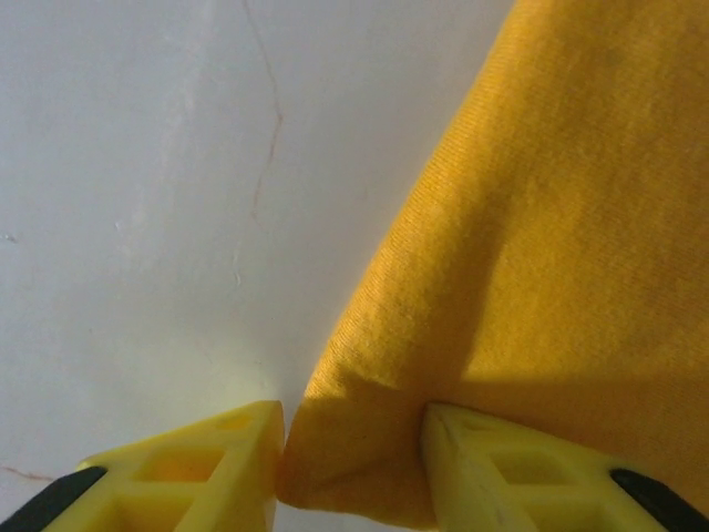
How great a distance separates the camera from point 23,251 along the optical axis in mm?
89

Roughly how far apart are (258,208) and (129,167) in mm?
26

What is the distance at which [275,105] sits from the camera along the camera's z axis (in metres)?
0.077

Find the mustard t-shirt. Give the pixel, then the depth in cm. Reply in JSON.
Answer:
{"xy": [554, 223], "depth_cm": 7.3}

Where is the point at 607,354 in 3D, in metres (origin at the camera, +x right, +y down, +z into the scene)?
(0.046, 0.016, 0.078)

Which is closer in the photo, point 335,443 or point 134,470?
point 134,470

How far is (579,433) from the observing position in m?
0.085

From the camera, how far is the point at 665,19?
6.5 cm

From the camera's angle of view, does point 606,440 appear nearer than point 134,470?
No

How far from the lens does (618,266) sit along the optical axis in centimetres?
7.4

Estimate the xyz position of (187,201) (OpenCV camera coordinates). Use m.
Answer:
(-0.031, -0.012, 0.083)

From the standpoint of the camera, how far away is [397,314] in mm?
78

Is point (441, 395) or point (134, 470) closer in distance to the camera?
point (134, 470)

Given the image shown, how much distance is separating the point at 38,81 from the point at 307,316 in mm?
66

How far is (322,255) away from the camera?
8.4 centimetres

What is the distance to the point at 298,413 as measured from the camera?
8.6 cm

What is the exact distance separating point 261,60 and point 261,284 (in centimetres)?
4.1
